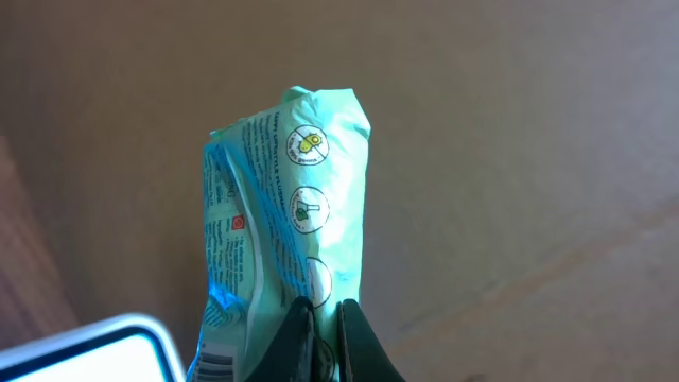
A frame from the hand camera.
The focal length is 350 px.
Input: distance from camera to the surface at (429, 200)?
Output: About 220 millimeters.
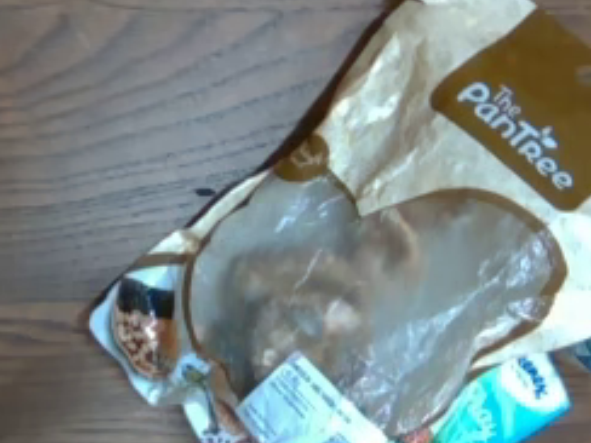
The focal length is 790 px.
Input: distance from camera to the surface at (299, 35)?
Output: About 354 millimeters.
